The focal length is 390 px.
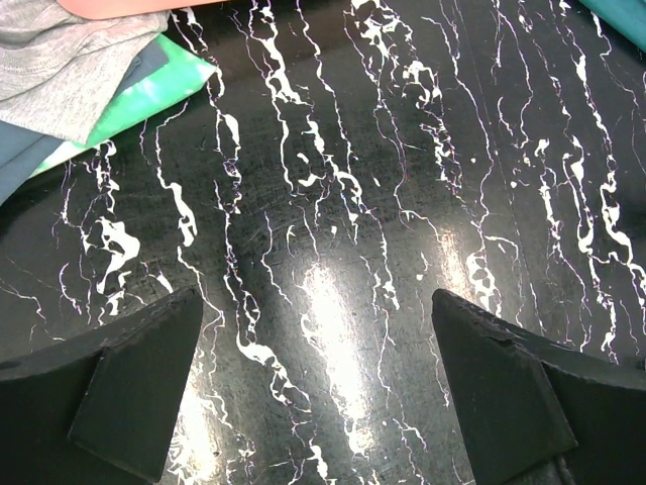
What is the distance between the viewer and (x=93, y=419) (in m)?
0.076

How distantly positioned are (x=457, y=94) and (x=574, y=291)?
23.0 centimetres

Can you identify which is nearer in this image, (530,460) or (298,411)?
(530,460)

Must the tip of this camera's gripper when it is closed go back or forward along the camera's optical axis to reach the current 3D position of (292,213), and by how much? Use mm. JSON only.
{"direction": "forward", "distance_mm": 189}

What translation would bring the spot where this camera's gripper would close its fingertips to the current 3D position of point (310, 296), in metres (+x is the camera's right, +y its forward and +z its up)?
(-0.010, 0.188, -0.024)

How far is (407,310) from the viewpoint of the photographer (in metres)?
0.356

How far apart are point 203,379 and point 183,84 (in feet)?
0.763

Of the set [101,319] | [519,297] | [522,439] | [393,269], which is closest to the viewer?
[522,439]

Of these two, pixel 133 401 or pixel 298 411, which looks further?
pixel 298 411

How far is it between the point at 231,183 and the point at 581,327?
371 mm

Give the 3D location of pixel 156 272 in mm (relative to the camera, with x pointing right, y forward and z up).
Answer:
(-133, 312, -21)

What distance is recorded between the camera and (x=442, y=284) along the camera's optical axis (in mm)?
365

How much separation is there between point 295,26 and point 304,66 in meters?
0.037

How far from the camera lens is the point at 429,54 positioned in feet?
1.230

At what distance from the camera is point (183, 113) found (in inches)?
12.74

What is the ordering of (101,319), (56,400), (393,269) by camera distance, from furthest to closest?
(393,269)
(101,319)
(56,400)

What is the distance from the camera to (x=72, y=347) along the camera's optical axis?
0.086 metres

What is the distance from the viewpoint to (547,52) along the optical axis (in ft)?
1.326

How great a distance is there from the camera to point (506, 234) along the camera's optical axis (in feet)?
1.252

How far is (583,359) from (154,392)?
0.345ft

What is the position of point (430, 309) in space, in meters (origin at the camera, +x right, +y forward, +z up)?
(0.097, 0.361, -0.058)

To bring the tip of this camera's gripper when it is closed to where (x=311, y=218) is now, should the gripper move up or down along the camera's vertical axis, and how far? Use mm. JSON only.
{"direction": "up", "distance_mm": 43}

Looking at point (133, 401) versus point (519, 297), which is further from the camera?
point (519, 297)

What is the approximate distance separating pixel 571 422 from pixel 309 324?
0.900ft

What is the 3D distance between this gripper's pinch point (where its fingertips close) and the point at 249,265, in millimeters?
189

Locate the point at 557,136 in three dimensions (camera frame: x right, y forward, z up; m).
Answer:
(0.240, 0.401, 0.112)

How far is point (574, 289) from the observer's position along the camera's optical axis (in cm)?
39.5
